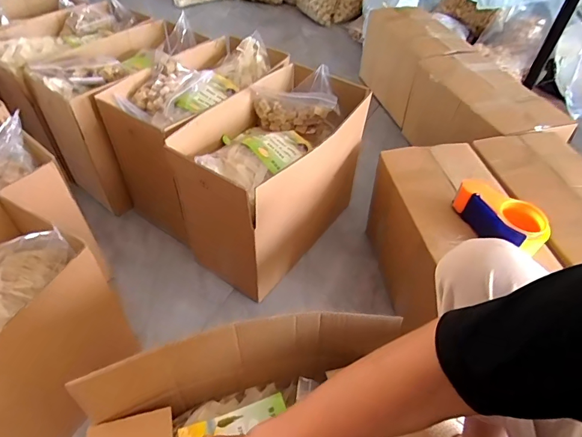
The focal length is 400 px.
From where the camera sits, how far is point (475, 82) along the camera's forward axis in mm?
1110

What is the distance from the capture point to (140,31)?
1069 millimetres

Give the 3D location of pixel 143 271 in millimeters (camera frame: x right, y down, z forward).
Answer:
(-395, 143, 1072)

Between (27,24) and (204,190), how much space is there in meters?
0.822

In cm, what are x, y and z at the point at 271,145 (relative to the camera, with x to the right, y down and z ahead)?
(-4.1, -15.2, 83.8)

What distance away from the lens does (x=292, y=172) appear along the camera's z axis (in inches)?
29.00

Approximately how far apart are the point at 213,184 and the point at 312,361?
338 mm

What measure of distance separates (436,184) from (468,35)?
1128mm

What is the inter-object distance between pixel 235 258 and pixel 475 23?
4.598ft

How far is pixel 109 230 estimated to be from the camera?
1.109 m

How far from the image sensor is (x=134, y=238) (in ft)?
3.543

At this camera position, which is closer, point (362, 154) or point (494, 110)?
point (494, 110)

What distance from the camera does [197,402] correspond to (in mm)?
577

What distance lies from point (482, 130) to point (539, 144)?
13.8 cm

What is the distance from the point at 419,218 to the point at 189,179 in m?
0.425

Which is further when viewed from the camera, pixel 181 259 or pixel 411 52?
pixel 411 52

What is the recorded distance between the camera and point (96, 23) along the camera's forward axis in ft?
3.710

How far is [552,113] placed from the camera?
103.6 centimetres

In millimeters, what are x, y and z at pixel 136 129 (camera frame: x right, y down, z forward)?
(-319, -183, 823)

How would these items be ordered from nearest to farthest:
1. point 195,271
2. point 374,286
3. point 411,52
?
point 374,286 → point 195,271 → point 411,52

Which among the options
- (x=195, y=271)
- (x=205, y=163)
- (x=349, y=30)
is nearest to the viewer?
(x=205, y=163)

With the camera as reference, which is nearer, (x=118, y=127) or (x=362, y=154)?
(x=118, y=127)

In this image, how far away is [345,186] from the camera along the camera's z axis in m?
1.015
